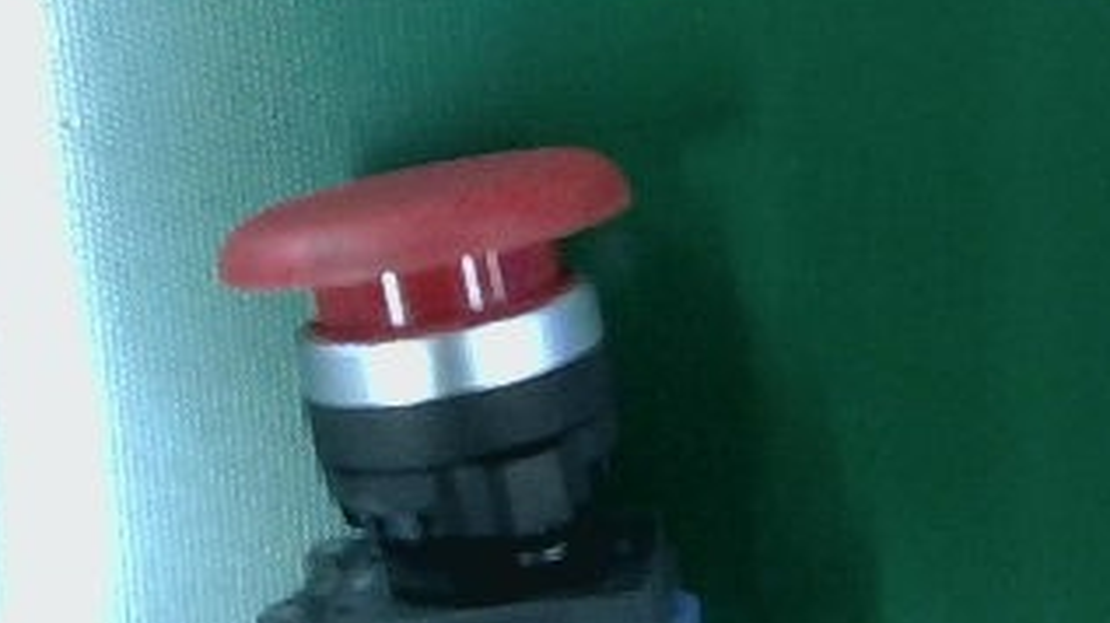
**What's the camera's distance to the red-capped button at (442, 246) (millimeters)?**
~150 mm

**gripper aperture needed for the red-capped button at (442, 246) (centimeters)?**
~1.5 cm

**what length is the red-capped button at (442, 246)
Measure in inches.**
~1.5 in

